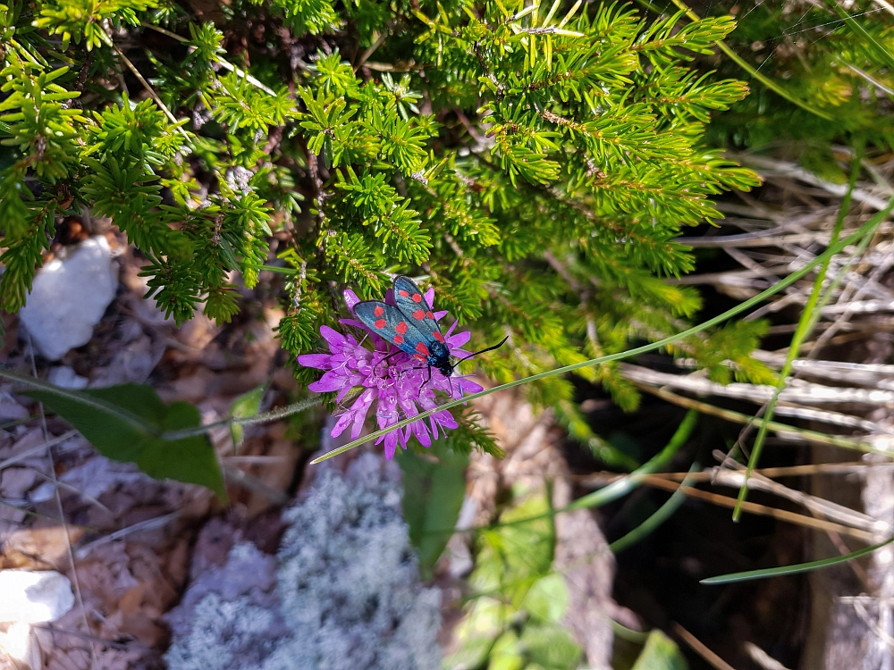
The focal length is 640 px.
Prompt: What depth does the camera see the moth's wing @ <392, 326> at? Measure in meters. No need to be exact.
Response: I'd say 0.13 meters.

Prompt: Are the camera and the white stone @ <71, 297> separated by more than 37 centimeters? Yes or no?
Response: no

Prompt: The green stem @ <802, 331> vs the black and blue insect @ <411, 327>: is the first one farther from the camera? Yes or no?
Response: yes

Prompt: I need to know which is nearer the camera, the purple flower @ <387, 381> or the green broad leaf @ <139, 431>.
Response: The purple flower, it seems.

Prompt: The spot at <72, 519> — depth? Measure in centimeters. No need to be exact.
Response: Estimated at 19 centimeters.

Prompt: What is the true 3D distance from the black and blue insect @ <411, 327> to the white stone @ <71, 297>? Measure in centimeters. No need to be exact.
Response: I get 11 centimeters.

